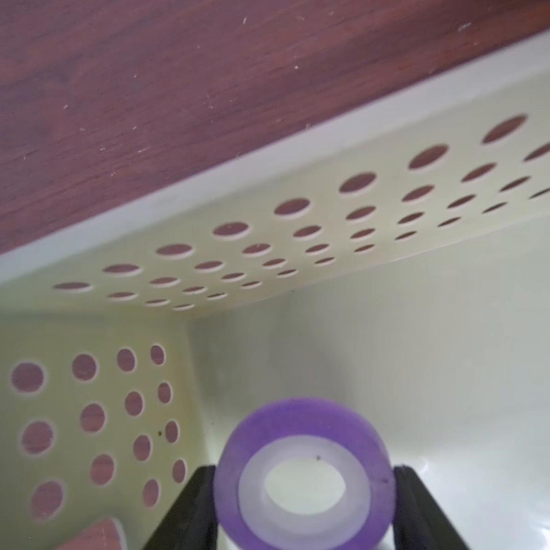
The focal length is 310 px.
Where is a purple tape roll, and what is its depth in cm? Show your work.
Location: (305, 426)
Edge pixels: (215, 473), (393, 473)
Size in the image = 393 - 215 = 178 px
Physical size ≈ 4.6 cm
Depth = focal length · physical size / size in the image = 310 · 4.6 / 178 = 8.0 cm
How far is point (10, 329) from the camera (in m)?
0.08
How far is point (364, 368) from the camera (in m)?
0.13
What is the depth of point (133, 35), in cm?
17.2
